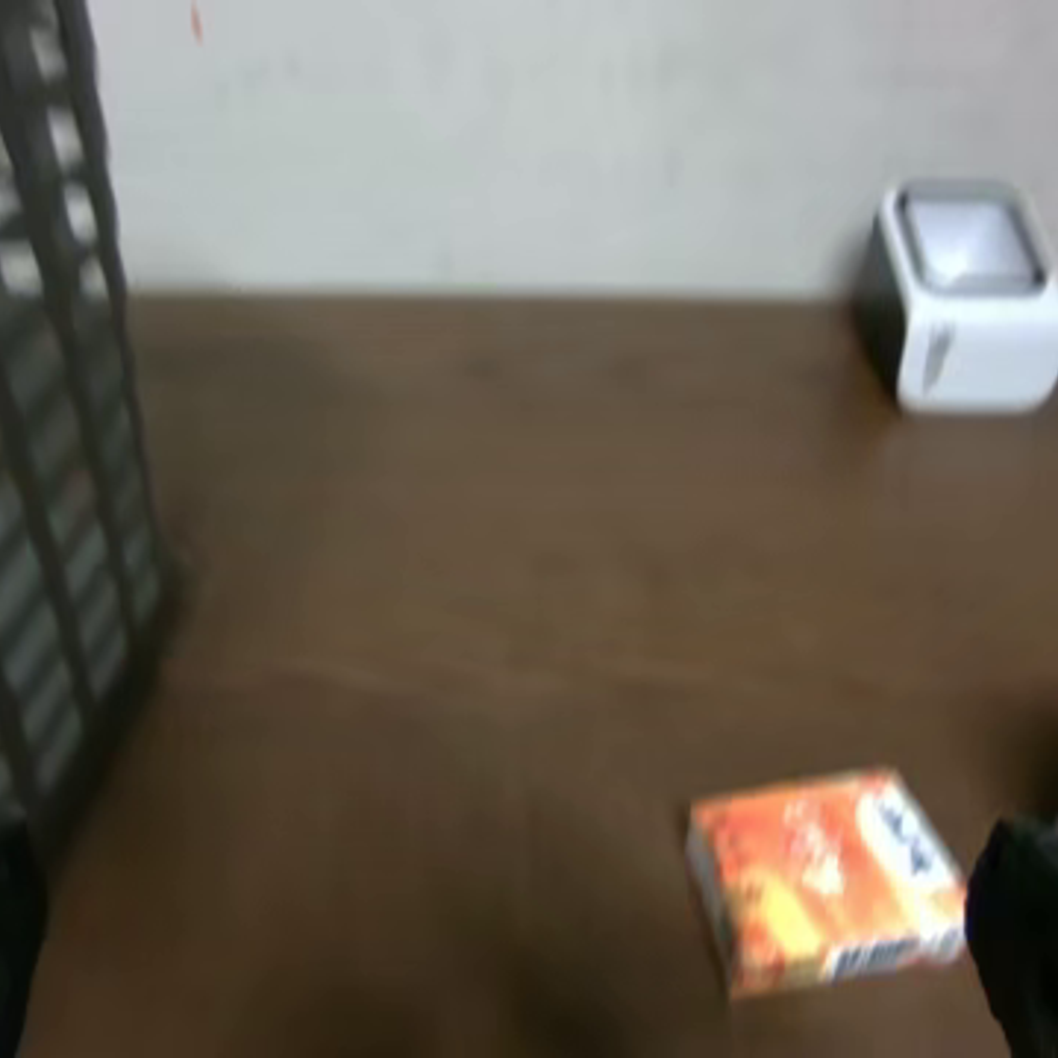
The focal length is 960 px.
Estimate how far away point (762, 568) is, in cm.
43.0
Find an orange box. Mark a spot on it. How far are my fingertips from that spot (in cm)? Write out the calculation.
Where the fingertips would meet: at (493, 868), depth ≈ 9.5 cm
Orange box: at (827, 877), depth ≈ 28.4 cm
Ahead = object depth - fingertip depth = 28.4 - 9.5 = 18.9 cm
Right of the fingertips ≈ 9.8 cm
Down from the fingertips ≈ 7.0 cm
Distance = √(ahead² + right² + down²) = √(18.9² + 9.8² + 7.0²) = 22.4 cm
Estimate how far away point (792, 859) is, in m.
0.289
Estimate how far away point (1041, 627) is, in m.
0.402
